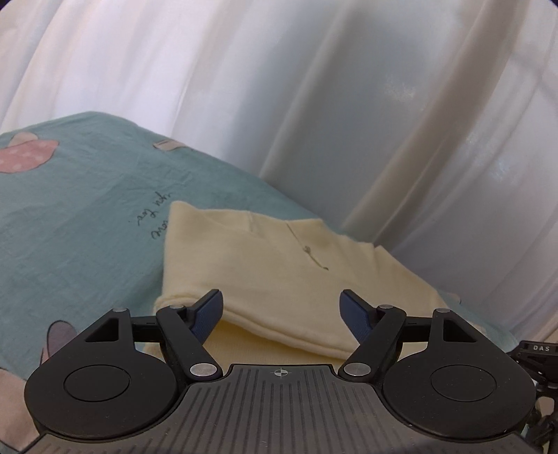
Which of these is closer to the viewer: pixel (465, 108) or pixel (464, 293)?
Pixel (465, 108).
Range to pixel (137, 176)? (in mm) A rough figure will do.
295 mm.
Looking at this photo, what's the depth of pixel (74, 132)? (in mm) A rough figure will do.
317 mm.
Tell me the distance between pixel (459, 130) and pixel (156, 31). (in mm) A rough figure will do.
596 mm.
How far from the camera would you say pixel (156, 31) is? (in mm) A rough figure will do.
359 mm.
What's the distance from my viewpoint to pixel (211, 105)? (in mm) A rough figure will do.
416 mm.
